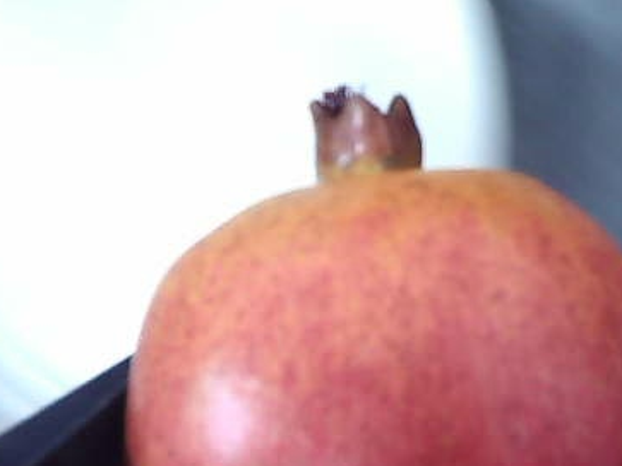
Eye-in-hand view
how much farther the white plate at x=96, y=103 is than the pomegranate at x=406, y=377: 16.3 cm
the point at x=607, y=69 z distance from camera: 19.7 cm
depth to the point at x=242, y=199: 22.8 cm
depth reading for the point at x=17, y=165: 24.9 cm
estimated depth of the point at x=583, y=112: 19.9 cm
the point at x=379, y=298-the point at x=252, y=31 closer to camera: the point at x=379, y=298
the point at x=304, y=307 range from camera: 8.6 cm
